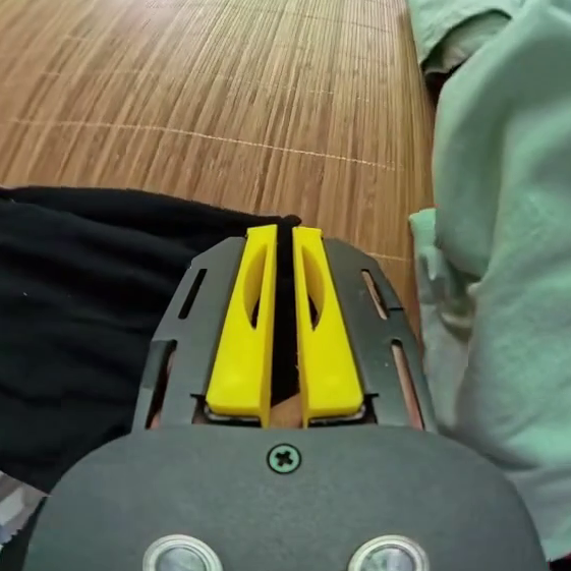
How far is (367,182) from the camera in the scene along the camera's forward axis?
0.222 meters

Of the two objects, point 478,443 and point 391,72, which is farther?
point 391,72

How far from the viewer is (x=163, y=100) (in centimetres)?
22.0

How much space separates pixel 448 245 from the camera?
0.437 feet

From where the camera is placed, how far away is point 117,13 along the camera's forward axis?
0.225 meters

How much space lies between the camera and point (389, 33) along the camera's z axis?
0.791 feet

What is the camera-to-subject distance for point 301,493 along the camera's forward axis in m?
0.046

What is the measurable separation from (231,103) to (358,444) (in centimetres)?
27.1

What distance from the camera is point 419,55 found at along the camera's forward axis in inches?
8.44

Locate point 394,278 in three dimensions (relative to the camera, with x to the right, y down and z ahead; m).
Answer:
(0.086, -0.004, 0.214)

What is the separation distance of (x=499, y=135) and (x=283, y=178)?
0.161m

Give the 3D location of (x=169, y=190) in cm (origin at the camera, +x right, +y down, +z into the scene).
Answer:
(-9.7, -7.6, 21.4)

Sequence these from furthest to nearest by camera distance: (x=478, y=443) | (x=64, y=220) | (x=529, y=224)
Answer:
1. (x=64, y=220)
2. (x=478, y=443)
3. (x=529, y=224)

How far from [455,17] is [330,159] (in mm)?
182

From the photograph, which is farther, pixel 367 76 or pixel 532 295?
pixel 367 76

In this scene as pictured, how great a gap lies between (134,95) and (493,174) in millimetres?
309

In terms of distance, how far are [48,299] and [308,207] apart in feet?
0.762

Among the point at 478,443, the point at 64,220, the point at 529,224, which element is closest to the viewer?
the point at 529,224

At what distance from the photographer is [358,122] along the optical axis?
22.6 cm

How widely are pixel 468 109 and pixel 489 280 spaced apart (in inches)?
3.22

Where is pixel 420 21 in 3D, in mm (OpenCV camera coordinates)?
(152, -284, 202)

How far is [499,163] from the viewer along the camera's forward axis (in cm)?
10.4

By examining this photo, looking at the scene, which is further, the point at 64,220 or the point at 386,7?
the point at 386,7
